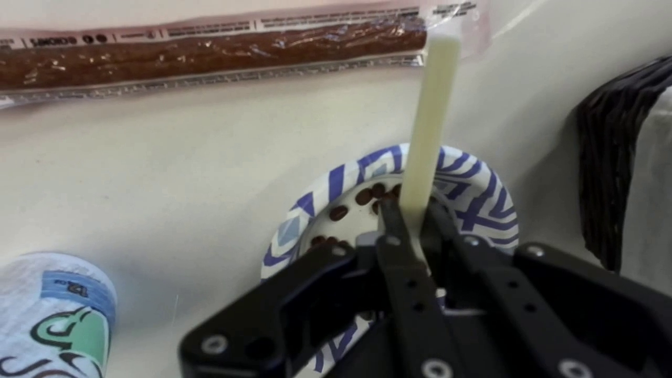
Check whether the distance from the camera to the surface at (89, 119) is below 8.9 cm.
Nope
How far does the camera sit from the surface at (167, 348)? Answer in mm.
The camera is 233 mm from the surface at (167, 348).
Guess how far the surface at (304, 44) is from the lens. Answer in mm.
The surface at (304, 44) sits about 172 mm away.
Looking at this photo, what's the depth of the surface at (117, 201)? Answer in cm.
18.9 cm, roughly.
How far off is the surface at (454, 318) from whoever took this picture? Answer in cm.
Estimated at 9.4 cm.
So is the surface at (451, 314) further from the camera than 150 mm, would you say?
Nope
